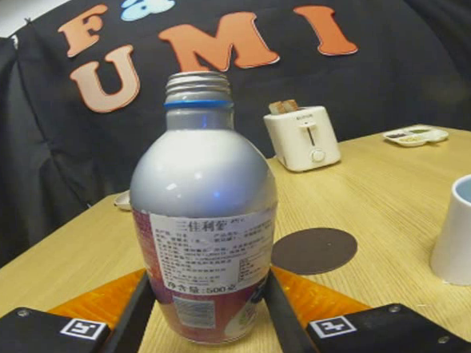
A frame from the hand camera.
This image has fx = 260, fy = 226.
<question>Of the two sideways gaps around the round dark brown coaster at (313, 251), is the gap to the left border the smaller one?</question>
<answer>No</answer>
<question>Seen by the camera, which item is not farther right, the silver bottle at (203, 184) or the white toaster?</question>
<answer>The silver bottle</answer>
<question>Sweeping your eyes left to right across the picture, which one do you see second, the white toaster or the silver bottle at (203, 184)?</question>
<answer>The white toaster</answer>
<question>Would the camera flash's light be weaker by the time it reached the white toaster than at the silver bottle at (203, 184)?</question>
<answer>Yes</answer>
